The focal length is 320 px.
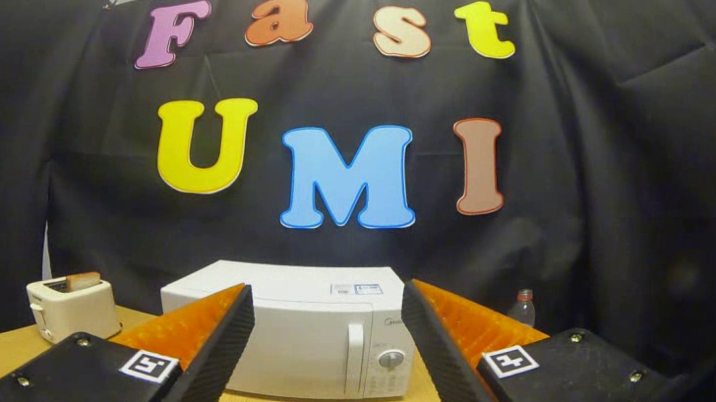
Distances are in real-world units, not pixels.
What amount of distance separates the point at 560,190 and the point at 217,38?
117.6cm

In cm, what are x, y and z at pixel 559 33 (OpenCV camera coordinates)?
(67.8, -58.1, 75.6)

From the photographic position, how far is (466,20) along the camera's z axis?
0.862 metres

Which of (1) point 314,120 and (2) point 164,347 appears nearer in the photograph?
(2) point 164,347

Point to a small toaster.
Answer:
(70, 307)

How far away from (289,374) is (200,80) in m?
0.924

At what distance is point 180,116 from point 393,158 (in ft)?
2.081

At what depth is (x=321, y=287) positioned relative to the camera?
0.523m

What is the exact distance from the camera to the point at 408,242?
832 millimetres

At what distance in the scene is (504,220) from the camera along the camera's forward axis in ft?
2.711

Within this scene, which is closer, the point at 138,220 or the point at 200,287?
the point at 200,287

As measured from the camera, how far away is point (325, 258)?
0.823 metres

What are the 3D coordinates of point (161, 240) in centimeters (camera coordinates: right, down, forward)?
(-54.1, 14.5, 78.0)

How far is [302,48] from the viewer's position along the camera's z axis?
2.814ft

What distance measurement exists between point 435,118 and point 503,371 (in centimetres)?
84.7

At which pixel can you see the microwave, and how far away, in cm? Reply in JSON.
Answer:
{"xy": [301, 337], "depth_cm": 42.8}

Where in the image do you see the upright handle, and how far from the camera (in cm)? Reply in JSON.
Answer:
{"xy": [356, 360], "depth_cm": 42.4}

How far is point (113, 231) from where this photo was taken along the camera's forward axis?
2.475ft

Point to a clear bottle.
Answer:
(523, 307)

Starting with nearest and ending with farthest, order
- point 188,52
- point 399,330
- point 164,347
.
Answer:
point 164,347 < point 399,330 < point 188,52

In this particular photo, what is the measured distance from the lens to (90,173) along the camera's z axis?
748mm
